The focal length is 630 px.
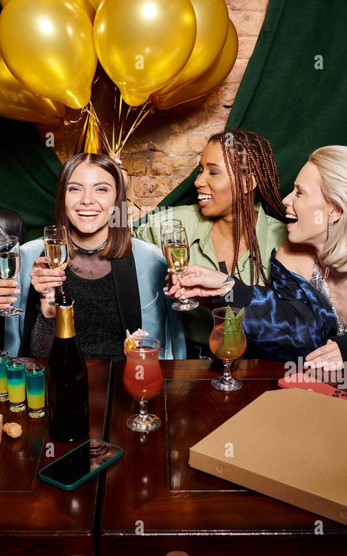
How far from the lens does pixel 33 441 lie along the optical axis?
137cm

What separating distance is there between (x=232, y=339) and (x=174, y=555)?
2.03 ft

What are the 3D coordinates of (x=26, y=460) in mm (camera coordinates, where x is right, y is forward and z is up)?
(-305, 1302, -377)

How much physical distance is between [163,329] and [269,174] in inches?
31.7

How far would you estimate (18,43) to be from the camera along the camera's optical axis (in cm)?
207

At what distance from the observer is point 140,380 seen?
4.71 feet

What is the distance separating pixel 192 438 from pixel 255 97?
192 centimetres

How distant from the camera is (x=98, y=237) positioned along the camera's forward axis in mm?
2255

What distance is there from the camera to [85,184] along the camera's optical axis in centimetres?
216

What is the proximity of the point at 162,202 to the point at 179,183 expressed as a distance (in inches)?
6.3

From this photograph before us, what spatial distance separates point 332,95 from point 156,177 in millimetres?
907

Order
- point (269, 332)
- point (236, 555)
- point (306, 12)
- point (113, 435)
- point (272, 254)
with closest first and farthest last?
1. point (236, 555)
2. point (113, 435)
3. point (269, 332)
4. point (272, 254)
5. point (306, 12)

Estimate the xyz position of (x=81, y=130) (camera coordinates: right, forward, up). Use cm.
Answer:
(-43, 286, 68)

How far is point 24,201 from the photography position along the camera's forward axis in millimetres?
2995

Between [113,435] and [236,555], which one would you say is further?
[113,435]

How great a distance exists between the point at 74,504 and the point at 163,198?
2.08 m

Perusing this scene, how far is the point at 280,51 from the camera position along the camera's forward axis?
2802 mm

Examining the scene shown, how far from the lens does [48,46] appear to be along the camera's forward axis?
2066mm

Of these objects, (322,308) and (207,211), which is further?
(207,211)

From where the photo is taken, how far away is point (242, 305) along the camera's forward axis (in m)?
1.96

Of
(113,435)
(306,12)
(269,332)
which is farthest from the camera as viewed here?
(306,12)

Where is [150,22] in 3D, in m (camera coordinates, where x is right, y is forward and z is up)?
(-0.07, 2.01, 0.84)

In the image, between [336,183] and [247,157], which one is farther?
[247,157]
